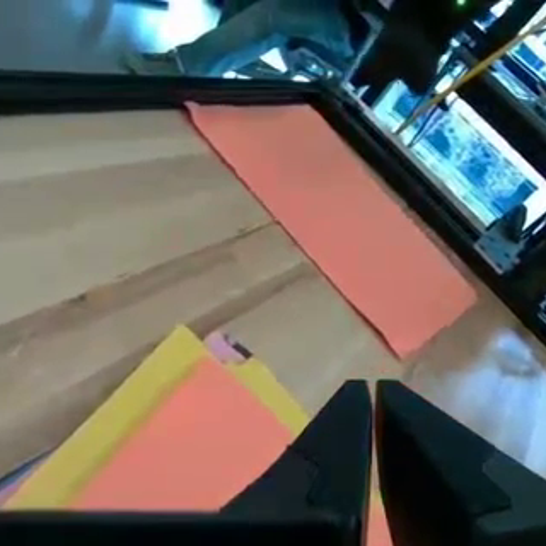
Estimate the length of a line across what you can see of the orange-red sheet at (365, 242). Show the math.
Real span ~ 33.7 cm
Edges: (246, 107), (440, 328)
Span in pixels = sqrt((440 - 246)**2 + (328 - 107)**2) = 294 px
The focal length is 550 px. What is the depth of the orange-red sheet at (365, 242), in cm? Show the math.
Depth = focal length * real span / span in pixels = 550 * 33.7 / 294 = 63.0 cm
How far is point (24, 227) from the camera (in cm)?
32.7
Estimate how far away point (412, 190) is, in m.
0.776
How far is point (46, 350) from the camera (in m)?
0.285
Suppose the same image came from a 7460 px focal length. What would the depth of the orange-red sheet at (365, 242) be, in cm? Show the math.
Depth = focal length * real span / span in pixels = 7460 * 33.7 / 294 = 855.1 cm
